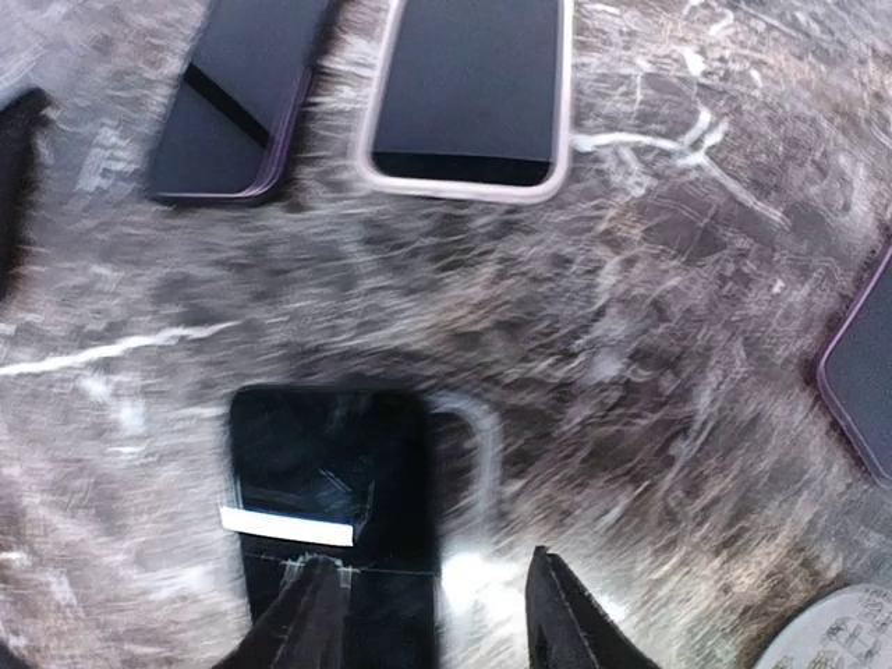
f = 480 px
### am I lined up on the black phone at x=332, y=463 to within 2 inches
True or false?
true

### The black phone at x=332, y=463 — how far ahead of the fingertips along the approach axis?
2.3 inches

